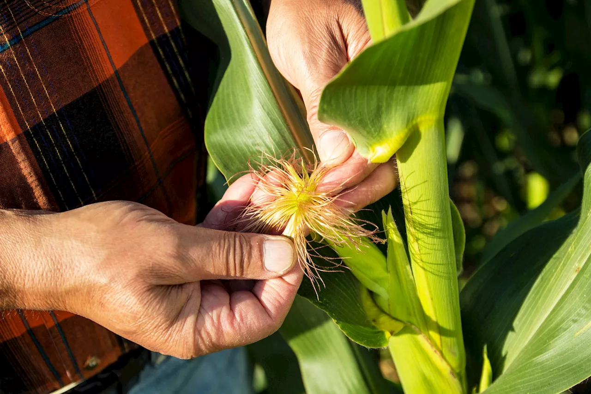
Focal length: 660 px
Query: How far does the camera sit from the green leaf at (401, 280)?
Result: Around 12.7 in
